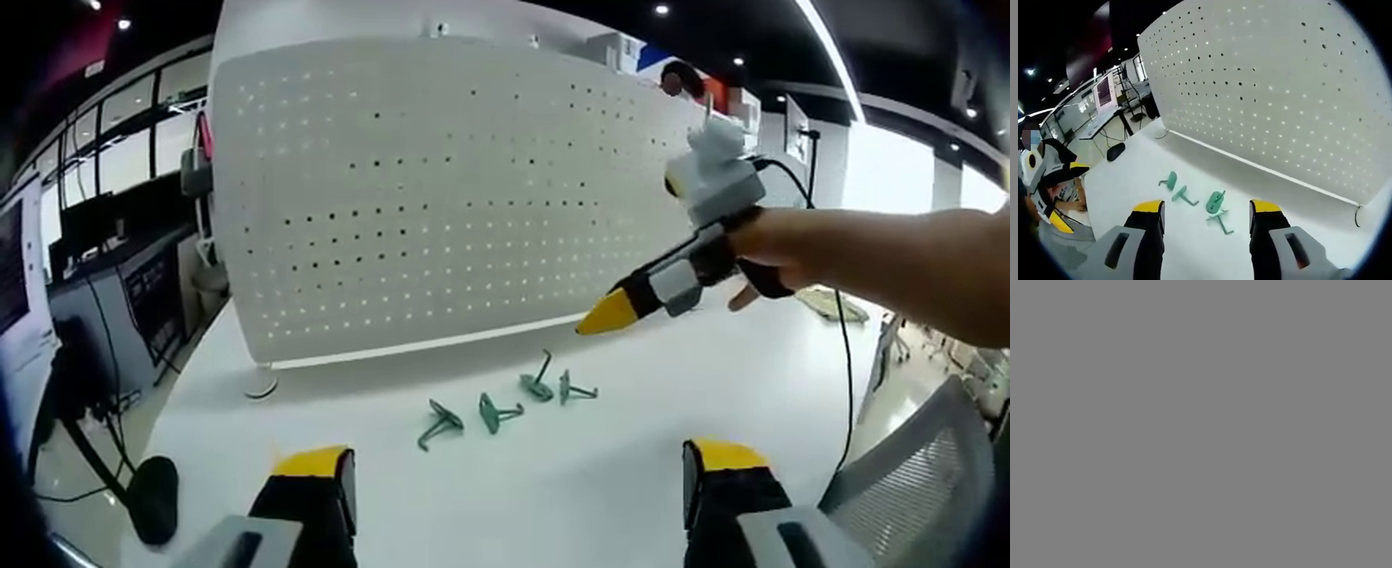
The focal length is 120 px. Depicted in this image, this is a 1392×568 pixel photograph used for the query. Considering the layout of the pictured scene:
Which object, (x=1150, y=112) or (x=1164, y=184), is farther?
(x=1150, y=112)

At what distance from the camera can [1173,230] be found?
0.599 feet

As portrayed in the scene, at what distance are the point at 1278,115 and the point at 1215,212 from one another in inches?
7.75

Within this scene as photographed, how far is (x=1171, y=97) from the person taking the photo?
31.6 cm

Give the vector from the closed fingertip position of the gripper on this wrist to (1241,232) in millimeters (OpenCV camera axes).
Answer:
(48, 94, 34)

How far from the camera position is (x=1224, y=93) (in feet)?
0.678

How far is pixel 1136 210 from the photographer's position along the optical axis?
0.074m

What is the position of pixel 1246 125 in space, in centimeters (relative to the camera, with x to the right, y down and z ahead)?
(7.3, -3.4, 21.8)

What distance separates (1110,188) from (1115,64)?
6.713 metres

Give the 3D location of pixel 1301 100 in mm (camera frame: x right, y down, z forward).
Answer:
(129, -61, 125)

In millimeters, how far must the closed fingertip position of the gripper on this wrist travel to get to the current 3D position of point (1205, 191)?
122

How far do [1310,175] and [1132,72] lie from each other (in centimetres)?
648.6

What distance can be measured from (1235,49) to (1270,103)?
0.323ft

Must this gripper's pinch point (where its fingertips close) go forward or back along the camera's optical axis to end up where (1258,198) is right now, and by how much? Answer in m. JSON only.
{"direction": "forward", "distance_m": 0.079}

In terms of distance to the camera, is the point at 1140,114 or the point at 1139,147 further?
the point at 1140,114

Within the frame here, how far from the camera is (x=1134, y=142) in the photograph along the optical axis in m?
0.444

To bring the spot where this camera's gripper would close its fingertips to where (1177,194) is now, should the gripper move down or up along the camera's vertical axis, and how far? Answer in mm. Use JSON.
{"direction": "down", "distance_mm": 42}

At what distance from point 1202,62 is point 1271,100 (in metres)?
0.137

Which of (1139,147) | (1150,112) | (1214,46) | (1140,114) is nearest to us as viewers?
(1214,46)

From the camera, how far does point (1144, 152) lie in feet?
1.256

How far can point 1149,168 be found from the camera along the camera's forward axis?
0.318 m

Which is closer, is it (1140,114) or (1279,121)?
(1279,121)

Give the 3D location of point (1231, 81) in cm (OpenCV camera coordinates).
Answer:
(4.1, -10.3, 18.2)

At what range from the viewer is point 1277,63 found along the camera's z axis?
4.61 inches

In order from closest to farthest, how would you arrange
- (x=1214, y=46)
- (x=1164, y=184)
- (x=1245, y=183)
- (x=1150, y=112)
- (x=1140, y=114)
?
1. (x=1214, y=46)
2. (x=1245, y=183)
3. (x=1164, y=184)
4. (x=1150, y=112)
5. (x=1140, y=114)

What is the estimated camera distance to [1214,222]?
187 millimetres

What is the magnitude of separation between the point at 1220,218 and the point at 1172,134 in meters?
0.334
